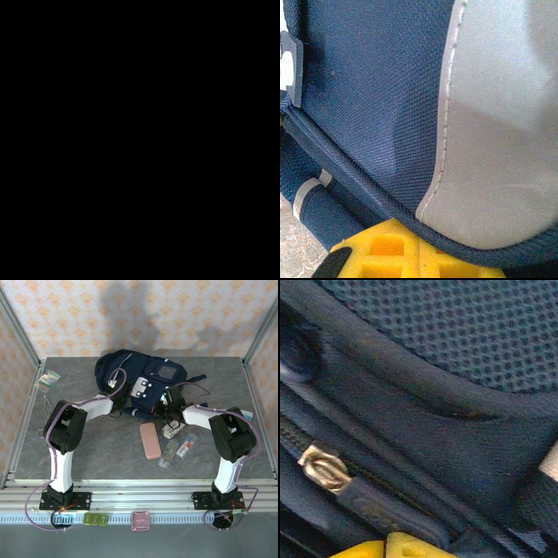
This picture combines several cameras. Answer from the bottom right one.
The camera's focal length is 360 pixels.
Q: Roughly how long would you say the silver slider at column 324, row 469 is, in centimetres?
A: ~1.3 centimetres
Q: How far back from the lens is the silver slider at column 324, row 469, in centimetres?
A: ~8.6 centimetres
